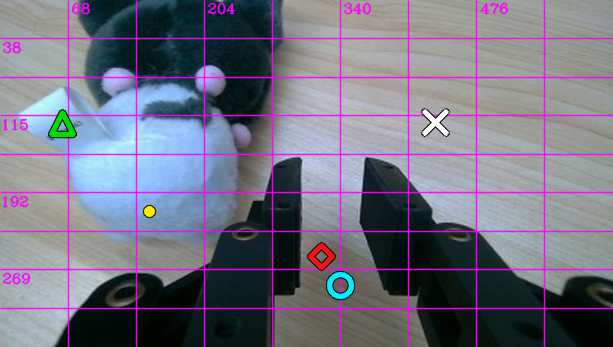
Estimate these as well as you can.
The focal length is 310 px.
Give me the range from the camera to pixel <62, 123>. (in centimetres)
roughly 8.1 centimetres
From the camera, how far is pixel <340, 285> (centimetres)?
roughly 12.3 centimetres
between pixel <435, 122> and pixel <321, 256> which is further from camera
pixel <435, 122>
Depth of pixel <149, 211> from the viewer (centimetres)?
roughly 9.1 centimetres
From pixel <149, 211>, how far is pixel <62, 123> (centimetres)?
roughly 3.2 centimetres
